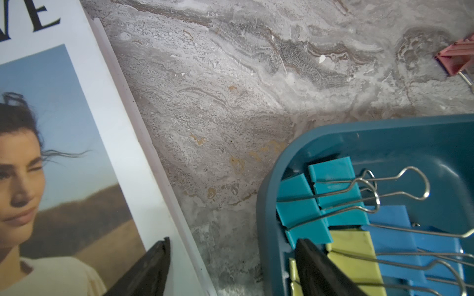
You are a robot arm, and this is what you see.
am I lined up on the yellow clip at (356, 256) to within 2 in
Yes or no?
No.
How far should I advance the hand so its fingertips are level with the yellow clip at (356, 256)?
13 mm.
